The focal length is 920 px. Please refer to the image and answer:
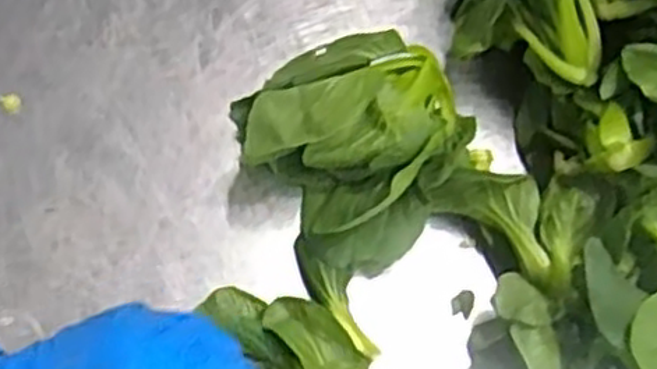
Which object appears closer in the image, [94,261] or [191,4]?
[94,261]

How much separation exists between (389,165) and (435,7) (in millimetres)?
137

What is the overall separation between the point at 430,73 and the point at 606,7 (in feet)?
0.306

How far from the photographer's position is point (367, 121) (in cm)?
46.8

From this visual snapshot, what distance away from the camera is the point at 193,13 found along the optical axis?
53.7cm

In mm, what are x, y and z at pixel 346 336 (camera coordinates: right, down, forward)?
(9, 74, 448)

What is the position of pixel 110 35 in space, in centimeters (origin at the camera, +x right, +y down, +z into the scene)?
(-12.4, -8.5, 52.8)

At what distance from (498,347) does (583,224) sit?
0.073 metres

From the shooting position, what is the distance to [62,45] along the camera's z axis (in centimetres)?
52.3

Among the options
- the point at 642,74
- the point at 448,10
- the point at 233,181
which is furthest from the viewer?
the point at 448,10

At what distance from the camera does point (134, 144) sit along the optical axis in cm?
49.9

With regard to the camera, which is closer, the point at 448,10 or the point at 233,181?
the point at 233,181

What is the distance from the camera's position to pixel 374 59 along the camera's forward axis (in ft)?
1.609

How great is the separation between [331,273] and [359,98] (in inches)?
3.50

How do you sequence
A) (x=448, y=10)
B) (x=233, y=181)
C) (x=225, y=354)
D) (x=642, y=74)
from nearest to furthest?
(x=225, y=354)
(x=642, y=74)
(x=233, y=181)
(x=448, y=10)

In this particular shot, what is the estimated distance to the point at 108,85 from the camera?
0.511m

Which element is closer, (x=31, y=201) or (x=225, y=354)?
(x=225, y=354)

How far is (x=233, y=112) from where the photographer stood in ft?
1.671

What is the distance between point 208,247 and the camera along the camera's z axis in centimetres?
47.5

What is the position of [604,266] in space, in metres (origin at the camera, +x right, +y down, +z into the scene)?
(0.124, 0.037, 0.417)

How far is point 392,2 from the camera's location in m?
0.549

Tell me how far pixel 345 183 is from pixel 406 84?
6.2 centimetres

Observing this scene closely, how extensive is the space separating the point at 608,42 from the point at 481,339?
16.4cm
